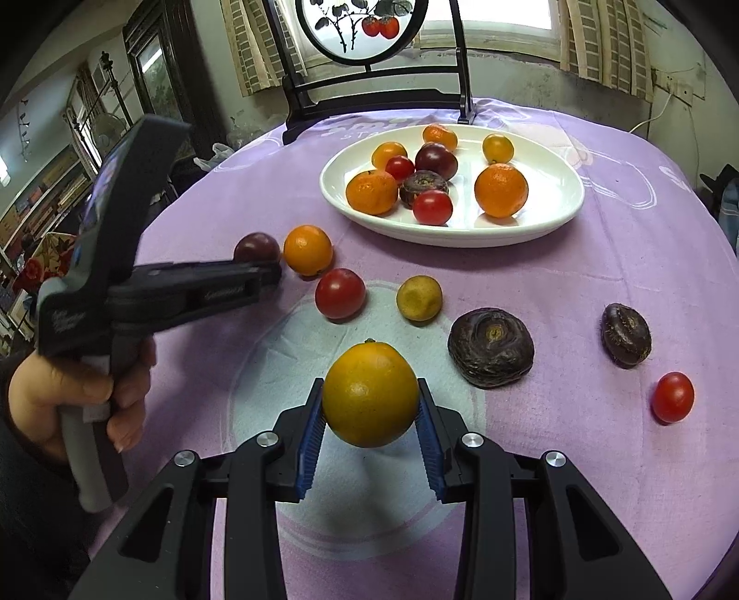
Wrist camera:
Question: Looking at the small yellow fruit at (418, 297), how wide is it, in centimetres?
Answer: Maybe 3 centimetres.

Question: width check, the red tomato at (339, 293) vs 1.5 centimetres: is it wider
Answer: yes

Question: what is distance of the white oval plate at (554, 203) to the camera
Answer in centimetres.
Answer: It's roughly 20 centimetres from the lens.

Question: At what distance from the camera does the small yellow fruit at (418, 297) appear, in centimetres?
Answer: The small yellow fruit at (418, 297) sits about 16 centimetres away.

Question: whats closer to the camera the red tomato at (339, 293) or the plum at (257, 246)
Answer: That's the red tomato.

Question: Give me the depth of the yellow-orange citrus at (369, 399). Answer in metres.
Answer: Roughly 0.09 metres from the viewpoint.

